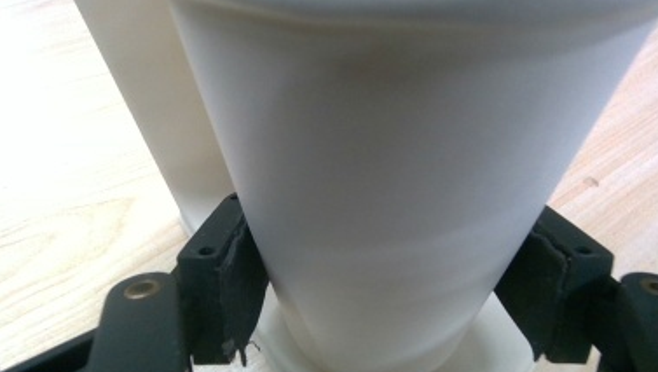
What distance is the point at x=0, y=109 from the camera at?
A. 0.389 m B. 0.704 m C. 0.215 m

C. 0.215 m

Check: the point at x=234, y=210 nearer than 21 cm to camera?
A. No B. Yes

B. Yes

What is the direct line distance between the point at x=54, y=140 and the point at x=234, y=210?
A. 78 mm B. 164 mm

B. 164 mm

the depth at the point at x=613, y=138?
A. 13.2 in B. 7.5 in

B. 7.5 in

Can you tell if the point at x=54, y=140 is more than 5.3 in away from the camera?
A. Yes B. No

A. Yes

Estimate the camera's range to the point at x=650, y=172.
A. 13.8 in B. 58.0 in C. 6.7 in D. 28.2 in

C. 6.7 in

